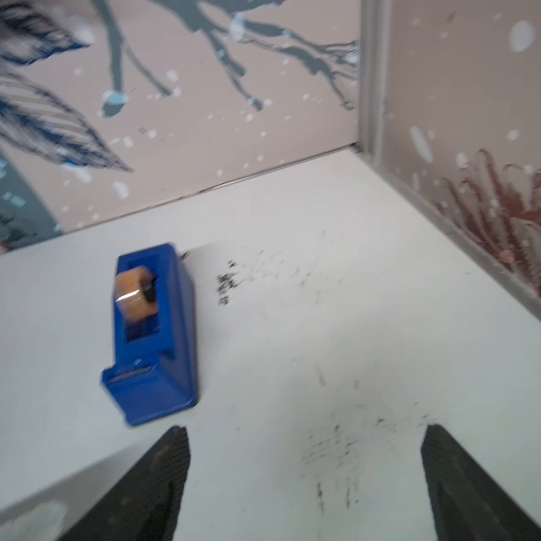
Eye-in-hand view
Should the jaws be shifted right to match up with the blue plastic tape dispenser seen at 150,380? no
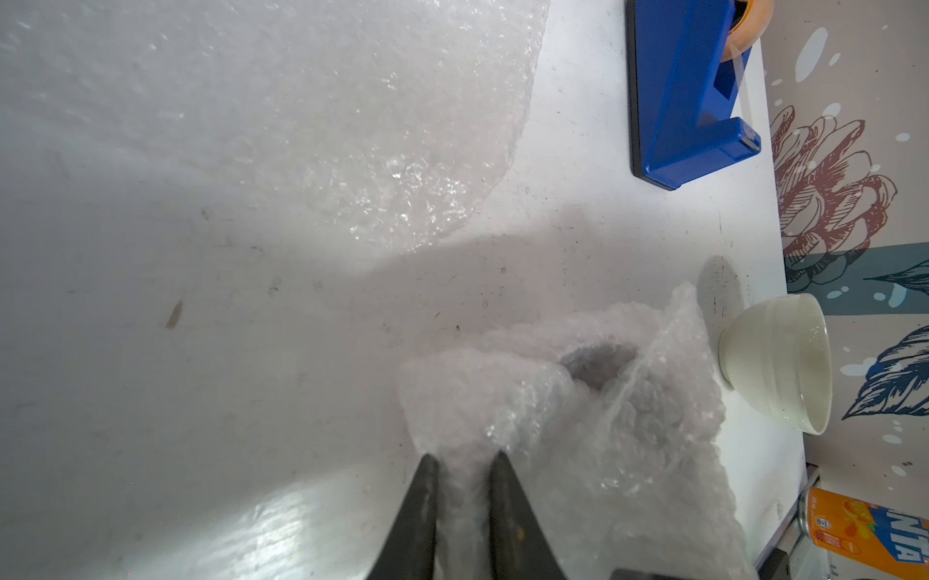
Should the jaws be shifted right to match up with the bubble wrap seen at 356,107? no
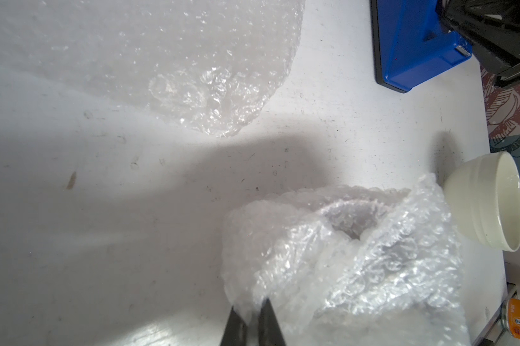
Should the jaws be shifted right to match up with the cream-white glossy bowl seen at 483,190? yes
